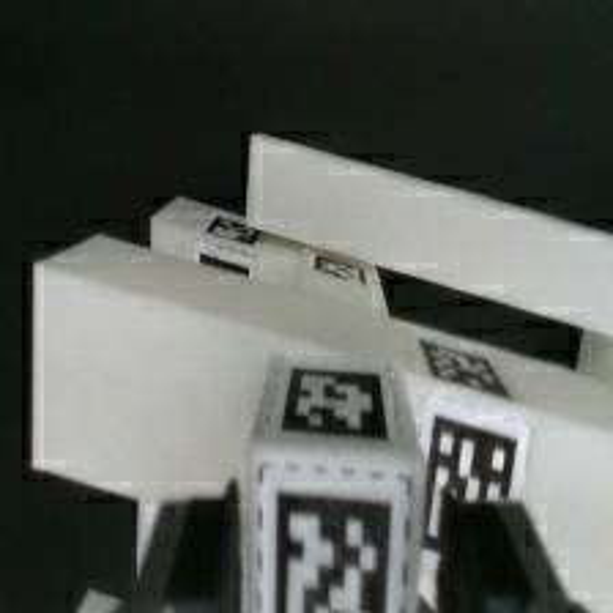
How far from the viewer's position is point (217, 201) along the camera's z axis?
200mm

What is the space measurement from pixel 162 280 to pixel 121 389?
1.8 centimetres

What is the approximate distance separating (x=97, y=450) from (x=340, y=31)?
13.4 centimetres

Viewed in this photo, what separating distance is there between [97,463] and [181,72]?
11.6 centimetres

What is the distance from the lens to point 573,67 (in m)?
0.18

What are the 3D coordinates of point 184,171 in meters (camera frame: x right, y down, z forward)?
(-0.058, -0.034, 0.200)

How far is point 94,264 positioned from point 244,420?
1.82 inches

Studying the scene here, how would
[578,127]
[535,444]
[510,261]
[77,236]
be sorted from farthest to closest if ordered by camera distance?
[77,236]
[578,127]
[510,261]
[535,444]

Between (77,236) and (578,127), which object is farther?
(77,236)

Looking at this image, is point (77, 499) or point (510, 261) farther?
point (77, 499)

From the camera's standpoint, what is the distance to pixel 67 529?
226mm

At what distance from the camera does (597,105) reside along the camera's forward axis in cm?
18.4

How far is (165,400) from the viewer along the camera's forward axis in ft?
0.35

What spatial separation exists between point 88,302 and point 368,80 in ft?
0.42

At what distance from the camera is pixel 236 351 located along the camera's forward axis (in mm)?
104

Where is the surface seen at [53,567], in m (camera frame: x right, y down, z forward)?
(-0.137, 0.079, 0.230)

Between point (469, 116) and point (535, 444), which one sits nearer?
point (535, 444)

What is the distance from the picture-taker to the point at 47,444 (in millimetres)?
111

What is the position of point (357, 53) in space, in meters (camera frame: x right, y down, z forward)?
(0.020, -0.061, 0.188)

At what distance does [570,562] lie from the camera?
102 mm

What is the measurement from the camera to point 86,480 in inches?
4.43

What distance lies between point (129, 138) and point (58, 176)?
0.04 meters

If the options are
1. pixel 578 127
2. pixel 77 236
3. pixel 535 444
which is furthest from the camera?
pixel 77 236
